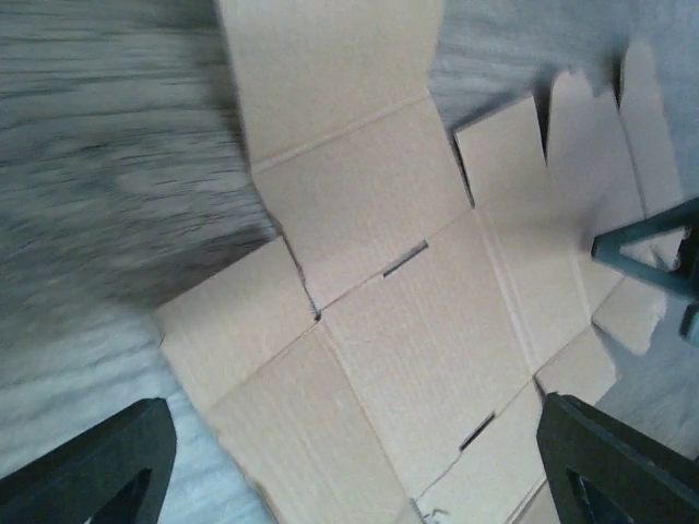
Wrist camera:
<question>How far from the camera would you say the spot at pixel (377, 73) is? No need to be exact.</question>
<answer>0.18 m, roughly.</answer>
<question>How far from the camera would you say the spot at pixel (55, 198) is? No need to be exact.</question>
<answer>0.13 m, roughly.</answer>
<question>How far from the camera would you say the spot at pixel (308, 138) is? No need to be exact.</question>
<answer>0.17 m, roughly.</answer>
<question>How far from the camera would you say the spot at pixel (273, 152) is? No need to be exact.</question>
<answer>0.17 m, roughly.</answer>
